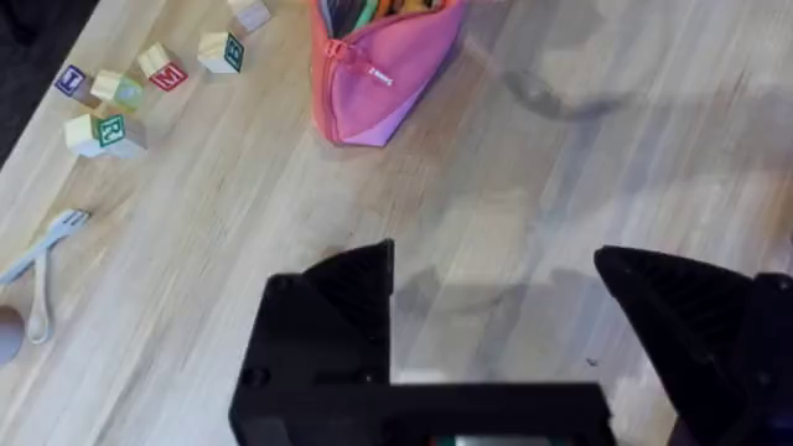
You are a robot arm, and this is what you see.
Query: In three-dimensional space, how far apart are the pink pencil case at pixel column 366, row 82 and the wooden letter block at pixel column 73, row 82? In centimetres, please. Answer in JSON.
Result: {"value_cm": 32.9}
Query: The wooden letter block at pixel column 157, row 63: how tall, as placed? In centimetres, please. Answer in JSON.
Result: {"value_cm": 3.1}
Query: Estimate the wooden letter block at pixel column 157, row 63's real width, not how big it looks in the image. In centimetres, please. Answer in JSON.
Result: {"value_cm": 3.5}
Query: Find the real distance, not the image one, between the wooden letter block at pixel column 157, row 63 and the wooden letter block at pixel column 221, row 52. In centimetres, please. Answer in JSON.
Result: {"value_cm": 7.0}
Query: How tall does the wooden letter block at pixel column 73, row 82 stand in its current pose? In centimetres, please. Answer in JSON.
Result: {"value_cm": 3.1}
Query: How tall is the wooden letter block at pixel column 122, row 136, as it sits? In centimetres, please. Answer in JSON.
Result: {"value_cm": 3.1}
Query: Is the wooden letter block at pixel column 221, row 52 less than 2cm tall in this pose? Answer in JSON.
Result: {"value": false}
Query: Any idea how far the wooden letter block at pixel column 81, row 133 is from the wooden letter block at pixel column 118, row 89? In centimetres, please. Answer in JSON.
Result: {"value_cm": 5.7}
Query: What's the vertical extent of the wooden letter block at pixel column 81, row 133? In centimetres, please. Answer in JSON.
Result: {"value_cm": 3.1}
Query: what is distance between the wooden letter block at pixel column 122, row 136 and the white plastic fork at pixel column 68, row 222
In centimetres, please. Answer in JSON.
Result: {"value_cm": 10.3}
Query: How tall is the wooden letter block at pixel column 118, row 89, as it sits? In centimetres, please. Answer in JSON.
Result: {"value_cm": 3.1}
